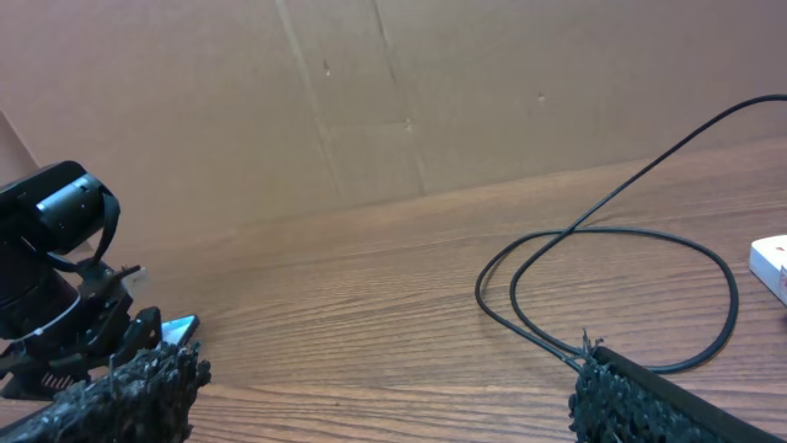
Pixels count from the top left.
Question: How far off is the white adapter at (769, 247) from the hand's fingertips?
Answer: About 13.8 in

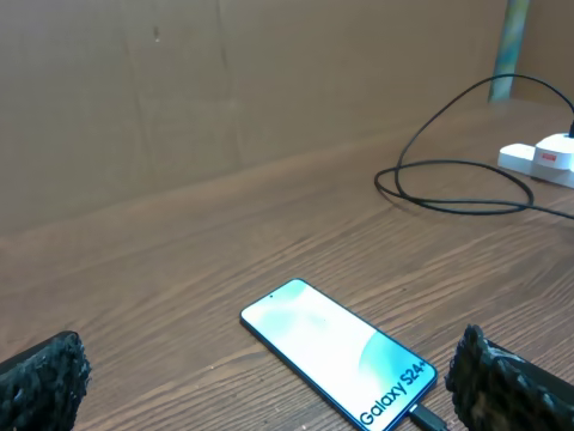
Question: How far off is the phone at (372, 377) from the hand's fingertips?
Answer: About 8.4 in

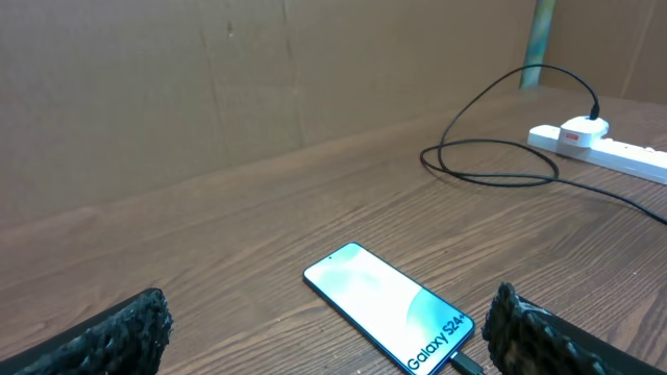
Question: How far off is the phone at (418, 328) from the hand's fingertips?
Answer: About 8.4 in

